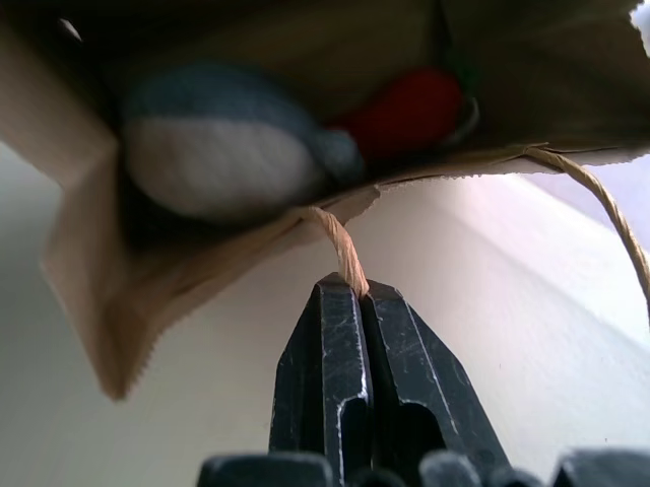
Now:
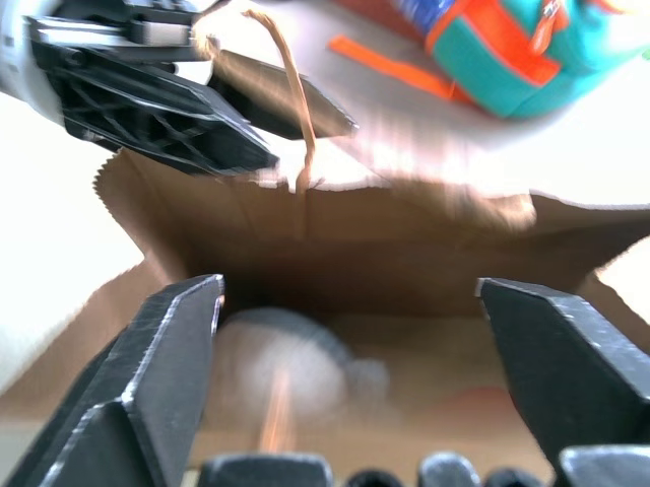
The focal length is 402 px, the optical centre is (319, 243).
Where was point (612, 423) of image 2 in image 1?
on the gripper
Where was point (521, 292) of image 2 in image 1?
on the gripper
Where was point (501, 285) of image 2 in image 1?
on the gripper
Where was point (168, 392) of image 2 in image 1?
on the gripper
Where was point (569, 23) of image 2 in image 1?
out of view
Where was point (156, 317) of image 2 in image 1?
on the gripper
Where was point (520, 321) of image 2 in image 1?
on the gripper
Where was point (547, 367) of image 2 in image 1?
on the gripper
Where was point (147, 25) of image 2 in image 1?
out of view
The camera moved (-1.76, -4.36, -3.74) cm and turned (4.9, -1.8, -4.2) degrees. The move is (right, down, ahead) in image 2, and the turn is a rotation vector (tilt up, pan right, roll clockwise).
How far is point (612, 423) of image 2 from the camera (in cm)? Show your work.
In image 1: it moves with the camera, so can't triangulate
Depth ~ 6.1 cm
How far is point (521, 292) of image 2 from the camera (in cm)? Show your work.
In image 1: it moves with the camera, so can't triangulate
Depth ~ 8.4 cm
